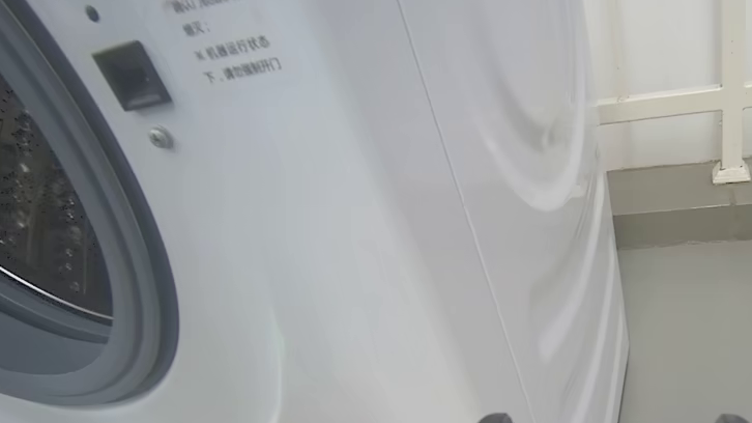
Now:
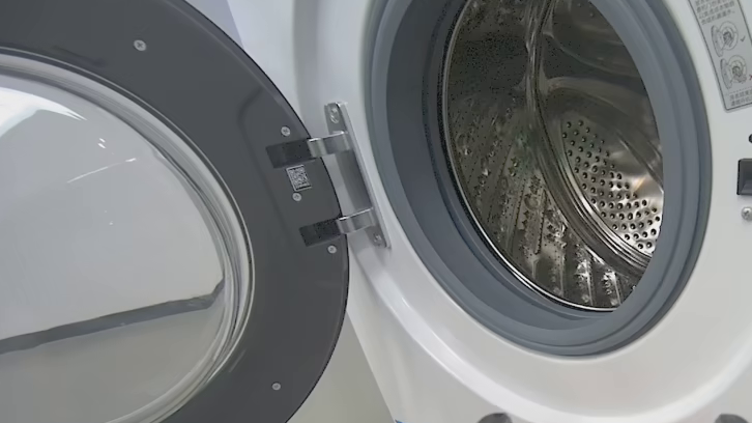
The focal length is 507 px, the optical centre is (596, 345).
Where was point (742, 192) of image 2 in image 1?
[131, 105]
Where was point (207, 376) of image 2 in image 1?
out of view
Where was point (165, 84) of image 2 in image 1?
out of view
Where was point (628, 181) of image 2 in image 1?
hidden
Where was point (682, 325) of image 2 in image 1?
[201, 324]
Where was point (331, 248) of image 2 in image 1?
out of view
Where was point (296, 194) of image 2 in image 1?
out of view
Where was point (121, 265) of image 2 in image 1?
out of view
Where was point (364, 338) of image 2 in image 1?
out of view
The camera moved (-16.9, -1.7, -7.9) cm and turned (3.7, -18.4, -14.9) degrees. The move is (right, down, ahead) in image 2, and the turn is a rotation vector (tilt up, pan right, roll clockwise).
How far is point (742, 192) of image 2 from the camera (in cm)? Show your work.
Same point in image 1: (131, 105)
Lens distortion: too large to triangulate
Depth ~ 30.6 cm
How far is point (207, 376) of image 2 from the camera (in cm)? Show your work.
Same point in image 1: out of view, so can't triangulate
Depth ~ 44.0 cm
